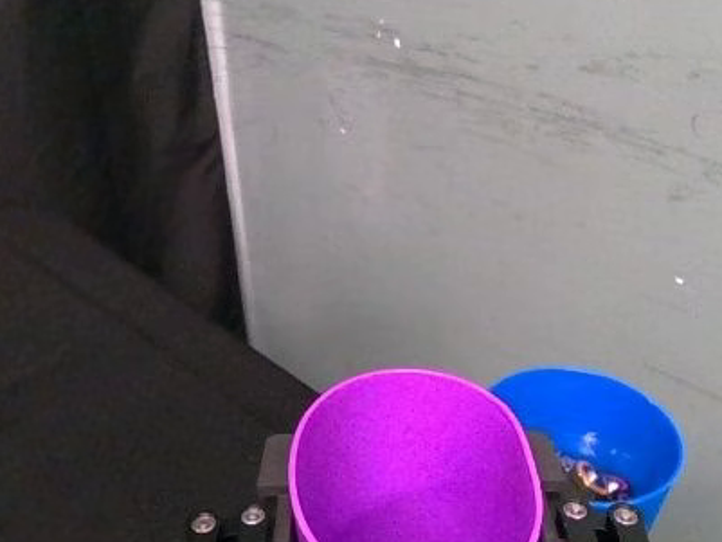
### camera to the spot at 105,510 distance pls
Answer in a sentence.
Seen from the camera, the spot at 105,510 lies at a depth of 16.6 inches.

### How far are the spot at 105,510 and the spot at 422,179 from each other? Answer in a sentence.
The segment joining the spot at 105,510 and the spot at 422,179 has a length of 17.8 inches.

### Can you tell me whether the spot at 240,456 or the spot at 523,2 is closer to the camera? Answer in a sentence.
Looking at the spot at 240,456 and the spot at 523,2, the camera sits closer to the spot at 240,456.

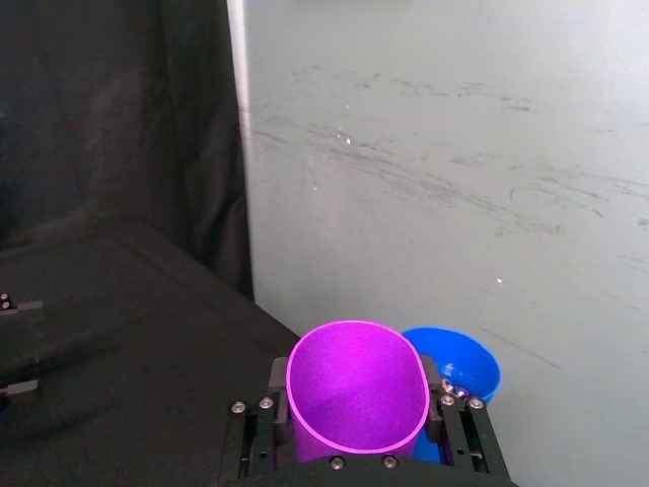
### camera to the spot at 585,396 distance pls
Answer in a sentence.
Seen from the camera, the spot at 585,396 lies at a depth of 20.8 inches.

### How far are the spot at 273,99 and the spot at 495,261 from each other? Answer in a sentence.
The segment joining the spot at 273,99 and the spot at 495,261 has a length of 21.9 inches.

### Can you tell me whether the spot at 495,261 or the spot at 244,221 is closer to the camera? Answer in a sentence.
Looking at the spot at 495,261 and the spot at 244,221, the camera sits closer to the spot at 495,261.

